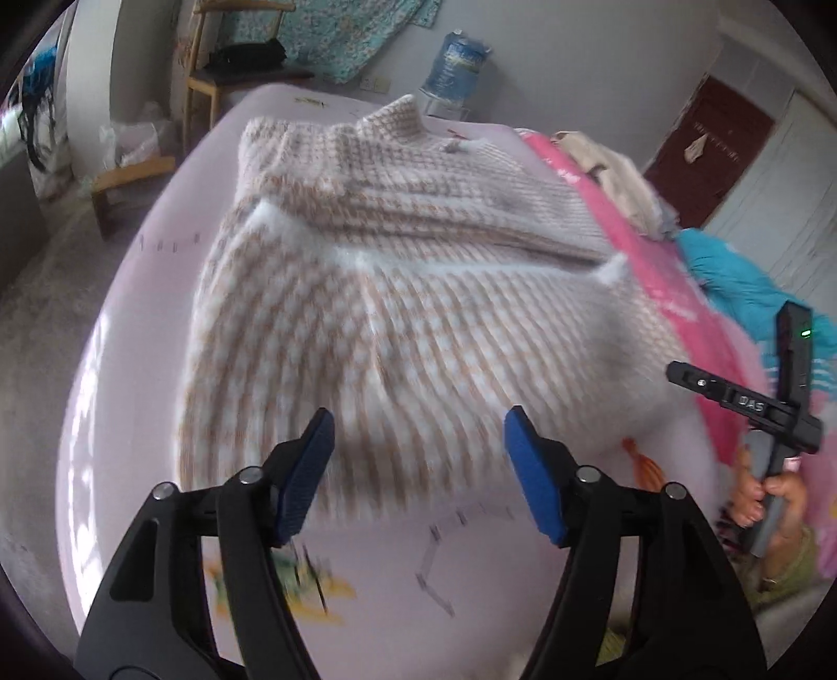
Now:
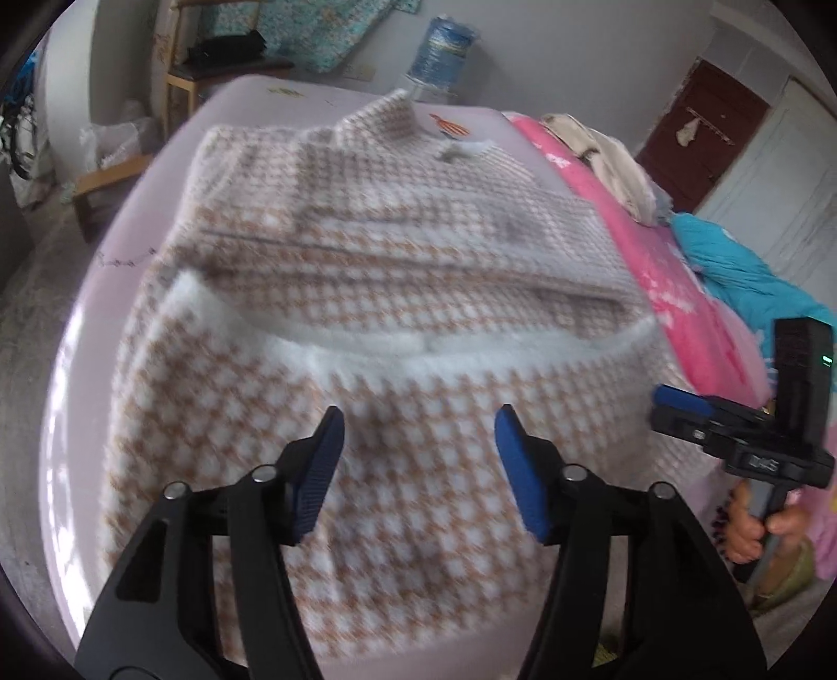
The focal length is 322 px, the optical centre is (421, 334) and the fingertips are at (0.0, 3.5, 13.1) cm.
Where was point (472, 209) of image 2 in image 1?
[474, 187]
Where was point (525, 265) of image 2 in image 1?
[519, 225]
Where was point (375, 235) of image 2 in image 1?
[405, 199]
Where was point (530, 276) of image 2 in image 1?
[523, 234]
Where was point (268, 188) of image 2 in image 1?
[316, 165]
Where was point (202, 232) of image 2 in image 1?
[270, 193]
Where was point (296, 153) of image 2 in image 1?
[334, 140]
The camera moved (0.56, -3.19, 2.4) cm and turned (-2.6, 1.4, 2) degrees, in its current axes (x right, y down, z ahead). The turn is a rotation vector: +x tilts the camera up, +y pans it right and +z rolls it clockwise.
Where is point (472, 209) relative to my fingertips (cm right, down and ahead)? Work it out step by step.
Same point in image 1: (474, 187)
Lens distortion: too large to triangulate
Depth ≈ 24.0 cm
Right of the camera ≈ 4.0 cm
Down from the camera ≈ -9.9 cm
Offset = (right, down, depth) − fingertips = (4.0, -9.9, 24.0) − (0.0, 3.5, 13.1) = (4.0, -13.4, 10.9) cm
Would closing now pinch that exact spot? no
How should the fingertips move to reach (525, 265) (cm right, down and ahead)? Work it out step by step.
Same point in image 1: (519, 225)
Lens distortion: too large to triangulate
Depth ≈ 21.6 cm
Right of the camera ≈ 7.4 cm
Down from the camera ≈ -4.8 cm
Offset = (right, down, depth) − fingertips = (7.4, -4.8, 21.6) − (0.0, 3.5, 13.1) = (7.4, -8.3, 8.5) cm
Would closing now pinch that exact spot? no
